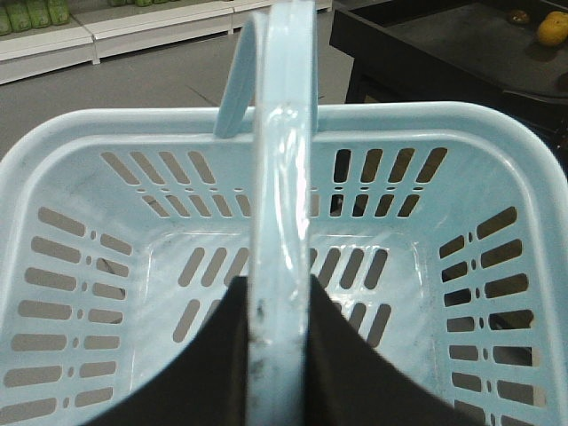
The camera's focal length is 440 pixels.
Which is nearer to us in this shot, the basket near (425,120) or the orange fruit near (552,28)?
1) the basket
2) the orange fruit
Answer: 1)
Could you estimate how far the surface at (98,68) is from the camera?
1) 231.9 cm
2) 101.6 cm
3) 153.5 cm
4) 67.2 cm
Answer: 1)
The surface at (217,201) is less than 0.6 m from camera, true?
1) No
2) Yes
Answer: 2)
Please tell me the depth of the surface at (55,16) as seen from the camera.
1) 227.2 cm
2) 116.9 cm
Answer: 1)
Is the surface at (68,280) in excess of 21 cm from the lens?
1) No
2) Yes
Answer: 2)
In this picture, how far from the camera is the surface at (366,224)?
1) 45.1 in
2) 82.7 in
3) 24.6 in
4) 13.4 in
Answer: 4)
